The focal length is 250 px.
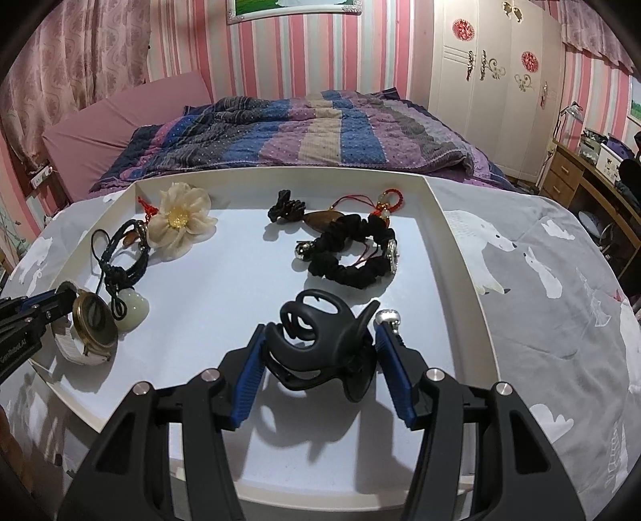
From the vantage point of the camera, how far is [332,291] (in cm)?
16.2

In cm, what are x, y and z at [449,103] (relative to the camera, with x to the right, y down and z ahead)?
(110.1, -136.8, 158.1)

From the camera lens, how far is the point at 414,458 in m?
0.09

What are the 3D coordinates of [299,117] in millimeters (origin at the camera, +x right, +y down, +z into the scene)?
(-126, -841, 1246)

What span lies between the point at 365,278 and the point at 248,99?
167.6 cm

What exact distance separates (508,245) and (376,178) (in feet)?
0.48

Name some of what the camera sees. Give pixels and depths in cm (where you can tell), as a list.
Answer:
- white wardrobe [493, 80]
- wooden desk [593, 184]
- pale jade pendant [134, 311]: 13.7 cm
- striped quilt [301, 132]: 103.2 cm
- red-corded charm [385, 204]: 22.0 cm
- small black clip [287, 211]: 20.2 cm

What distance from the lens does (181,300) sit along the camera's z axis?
156mm

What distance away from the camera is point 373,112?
132.8 centimetres

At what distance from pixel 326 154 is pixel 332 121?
0.50 metres

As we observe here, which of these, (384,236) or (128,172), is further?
(128,172)

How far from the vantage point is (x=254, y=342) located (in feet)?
0.32

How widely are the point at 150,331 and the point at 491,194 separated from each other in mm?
393

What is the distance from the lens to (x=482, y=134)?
5.634 ft

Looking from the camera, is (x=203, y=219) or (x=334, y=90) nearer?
(x=203, y=219)

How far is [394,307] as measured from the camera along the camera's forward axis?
0.502 feet

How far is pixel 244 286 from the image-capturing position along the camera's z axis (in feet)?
0.54
